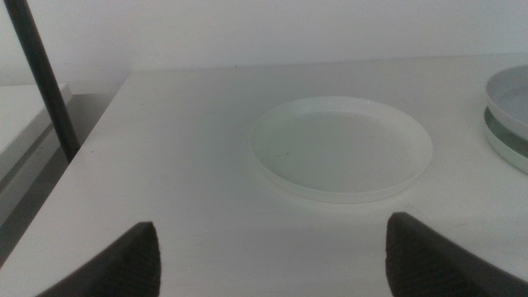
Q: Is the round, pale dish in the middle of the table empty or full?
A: The dish in the middle of the table is empty.
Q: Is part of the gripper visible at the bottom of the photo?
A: Yes, two dark, blurry gripper fingers show at the bottom.
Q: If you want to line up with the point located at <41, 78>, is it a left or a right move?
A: Left
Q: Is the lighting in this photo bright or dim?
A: The lighting is rather dim, giving the scene a dull grey look.
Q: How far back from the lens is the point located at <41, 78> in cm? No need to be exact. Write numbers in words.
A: Forty centimetres
